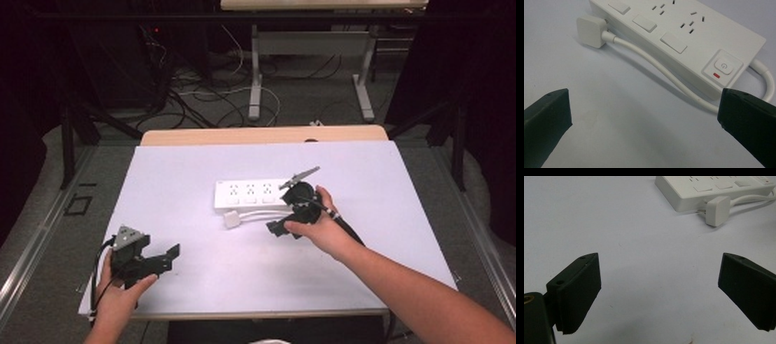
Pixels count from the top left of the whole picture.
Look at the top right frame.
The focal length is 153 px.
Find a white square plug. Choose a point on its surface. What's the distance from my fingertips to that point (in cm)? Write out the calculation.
Where the fingertips would meet: pixel (641, 92), depth ≈ 11.2 cm
White square plug: pixel (590, 31), depth ≈ 19.0 cm
Forward = object depth - fingertip depth = 19.0 - 11.2 = 7.8 cm
Right of the fingertips ≈ -5.8 cm
Down from the fingertips ≈ -7.2 cm
Total distance = √(forward² + right² + down²) = √(7.8² + (-5.8)² + (-7.2)²) = 12.1 cm
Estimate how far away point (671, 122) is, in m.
0.170
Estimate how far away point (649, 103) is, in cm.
18.0
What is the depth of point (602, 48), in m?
0.211
